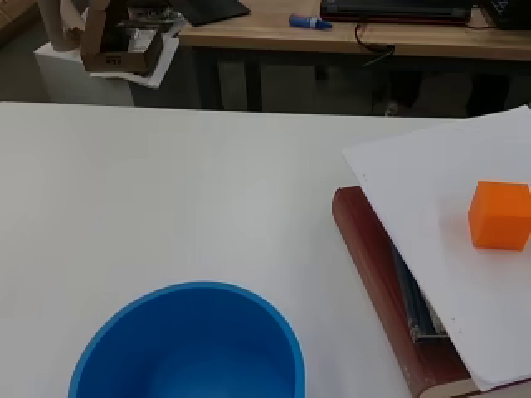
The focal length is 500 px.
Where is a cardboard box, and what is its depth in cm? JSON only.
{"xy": [116, 42], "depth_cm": 160.8}
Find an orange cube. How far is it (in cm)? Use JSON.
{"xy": [500, 216], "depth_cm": 40.7}
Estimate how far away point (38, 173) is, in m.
0.697
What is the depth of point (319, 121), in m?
0.751
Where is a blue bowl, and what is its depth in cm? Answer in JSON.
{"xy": [186, 344], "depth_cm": 46.1}
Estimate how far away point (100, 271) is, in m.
0.566
